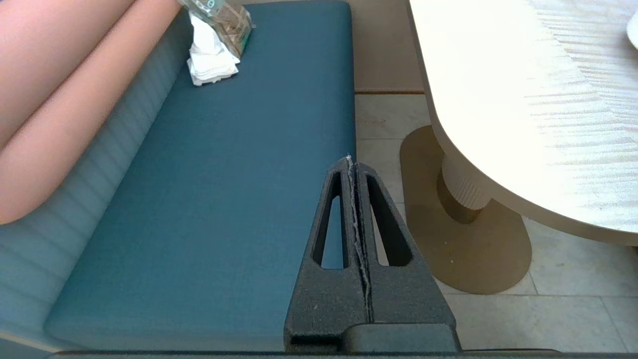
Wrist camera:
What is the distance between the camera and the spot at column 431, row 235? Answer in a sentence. The camera sees the spot at column 431, row 235 at a depth of 99cm.
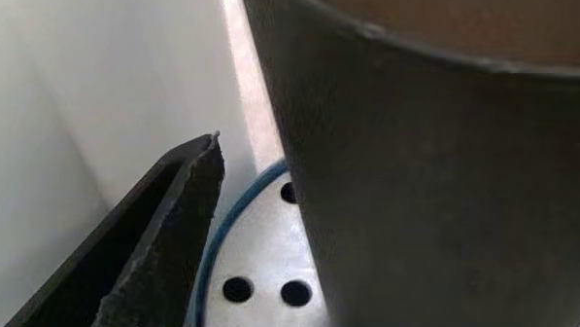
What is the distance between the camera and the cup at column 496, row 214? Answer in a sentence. The camera sees the cup at column 496, row 214 at a depth of 7cm.
